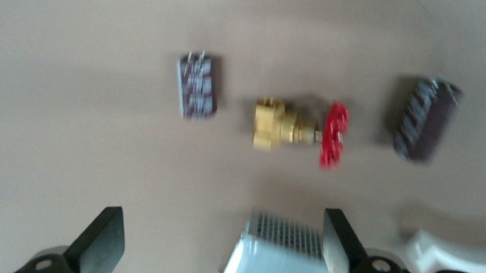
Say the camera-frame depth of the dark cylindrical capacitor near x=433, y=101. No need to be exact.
25 centimeters
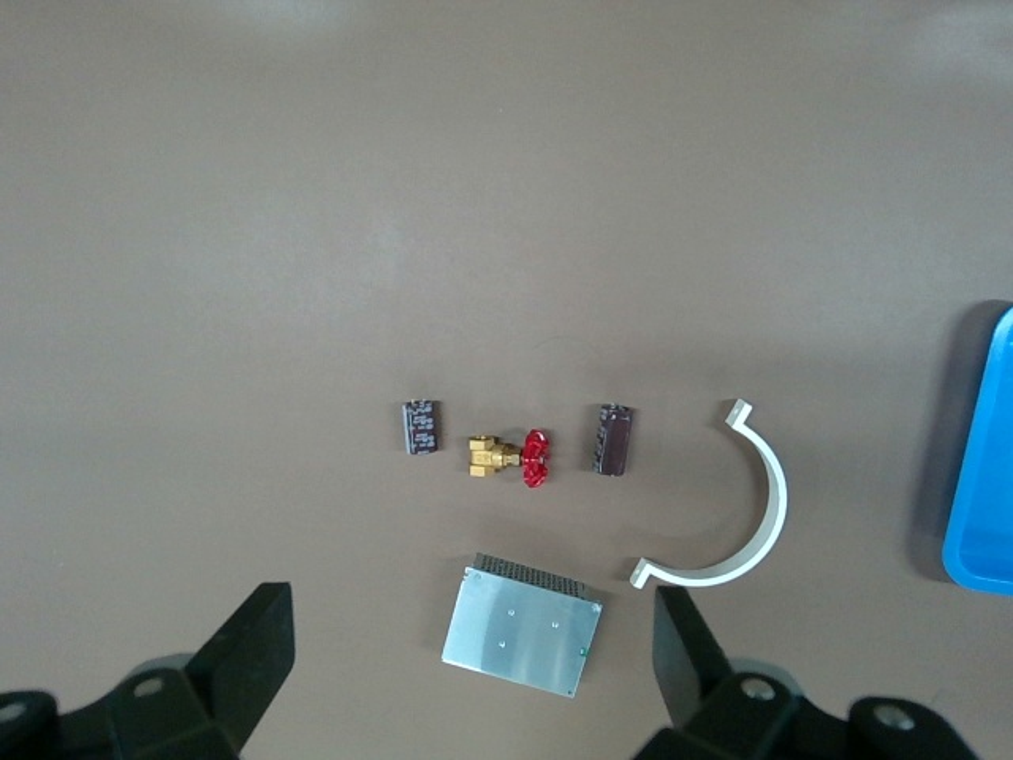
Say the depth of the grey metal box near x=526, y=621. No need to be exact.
56 centimeters
